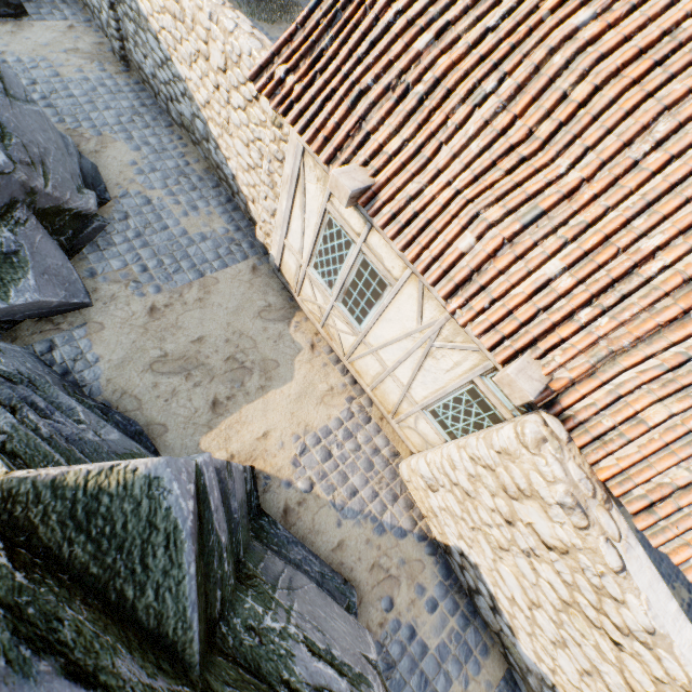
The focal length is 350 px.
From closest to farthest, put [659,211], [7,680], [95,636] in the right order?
[7,680], [95,636], [659,211]

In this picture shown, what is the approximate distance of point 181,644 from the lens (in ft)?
7.70

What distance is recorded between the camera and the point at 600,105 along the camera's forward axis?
3389mm

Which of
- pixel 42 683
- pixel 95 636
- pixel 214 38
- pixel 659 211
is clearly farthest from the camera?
pixel 214 38

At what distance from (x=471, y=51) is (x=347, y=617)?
21.5 feet

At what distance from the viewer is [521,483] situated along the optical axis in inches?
145

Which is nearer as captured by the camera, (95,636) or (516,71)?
(95,636)

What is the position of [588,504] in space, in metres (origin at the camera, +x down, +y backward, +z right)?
(1.49, -3.24, 2.28)

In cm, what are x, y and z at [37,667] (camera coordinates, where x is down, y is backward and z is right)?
(164, -176, -157)

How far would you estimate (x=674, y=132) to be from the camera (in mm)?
3256

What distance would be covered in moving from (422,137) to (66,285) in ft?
17.4

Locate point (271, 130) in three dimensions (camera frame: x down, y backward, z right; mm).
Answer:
(-3215, -5156, -1104)

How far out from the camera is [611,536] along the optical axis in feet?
10.5

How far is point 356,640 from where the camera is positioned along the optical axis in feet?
12.1

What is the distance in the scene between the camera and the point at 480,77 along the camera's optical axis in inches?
147

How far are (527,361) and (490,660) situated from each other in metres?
4.74

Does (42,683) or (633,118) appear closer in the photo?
(42,683)

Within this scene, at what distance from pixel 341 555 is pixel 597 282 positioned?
15.9 ft

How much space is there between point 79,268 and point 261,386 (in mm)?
3668

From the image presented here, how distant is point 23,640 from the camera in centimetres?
181

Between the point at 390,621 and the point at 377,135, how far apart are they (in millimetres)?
6532

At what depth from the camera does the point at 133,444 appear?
4.36 meters

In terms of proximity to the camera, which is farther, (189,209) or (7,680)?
(189,209)
